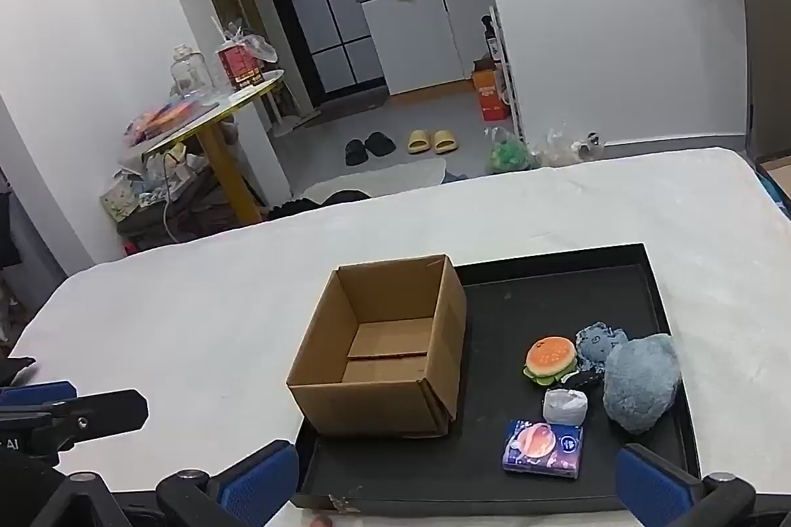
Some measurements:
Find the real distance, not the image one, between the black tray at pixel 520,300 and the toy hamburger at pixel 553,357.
13.2 cm.

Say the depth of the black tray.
61.5 cm.

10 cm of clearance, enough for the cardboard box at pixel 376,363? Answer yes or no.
No.

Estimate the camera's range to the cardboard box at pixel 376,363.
58.8 cm.

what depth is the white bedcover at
79.0 cm.

